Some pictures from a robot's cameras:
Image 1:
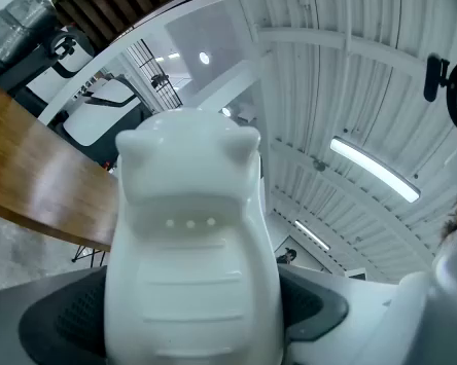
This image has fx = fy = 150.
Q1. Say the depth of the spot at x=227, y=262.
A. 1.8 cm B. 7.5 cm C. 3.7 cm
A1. B. 7.5 cm

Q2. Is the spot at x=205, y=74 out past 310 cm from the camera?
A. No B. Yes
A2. B. Yes

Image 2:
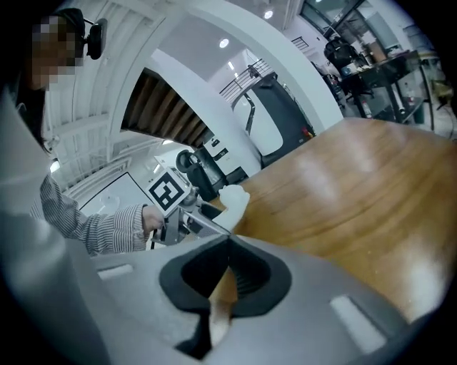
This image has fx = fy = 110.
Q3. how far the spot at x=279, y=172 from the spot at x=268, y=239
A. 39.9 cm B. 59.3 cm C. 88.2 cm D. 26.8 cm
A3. D. 26.8 cm

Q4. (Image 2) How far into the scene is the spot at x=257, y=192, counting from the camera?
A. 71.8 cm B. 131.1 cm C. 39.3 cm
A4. C. 39.3 cm

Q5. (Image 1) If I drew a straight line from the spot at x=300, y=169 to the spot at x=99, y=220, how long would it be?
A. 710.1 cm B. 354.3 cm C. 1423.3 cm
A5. B. 354.3 cm

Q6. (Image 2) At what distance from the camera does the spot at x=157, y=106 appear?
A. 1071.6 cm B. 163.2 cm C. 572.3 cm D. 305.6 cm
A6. B. 163.2 cm

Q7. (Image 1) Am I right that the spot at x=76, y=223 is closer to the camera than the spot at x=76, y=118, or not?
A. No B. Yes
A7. B. Yes

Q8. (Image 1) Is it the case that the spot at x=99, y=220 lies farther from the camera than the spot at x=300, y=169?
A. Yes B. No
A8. B. No

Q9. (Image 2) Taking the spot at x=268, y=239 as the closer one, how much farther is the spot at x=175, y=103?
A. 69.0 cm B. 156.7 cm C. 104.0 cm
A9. B. 156.7 cm

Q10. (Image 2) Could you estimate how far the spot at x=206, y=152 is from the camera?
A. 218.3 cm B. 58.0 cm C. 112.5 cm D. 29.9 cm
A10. A. 218.3 cm

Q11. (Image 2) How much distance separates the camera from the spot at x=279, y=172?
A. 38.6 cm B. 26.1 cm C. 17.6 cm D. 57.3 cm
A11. A. 38.6 cm

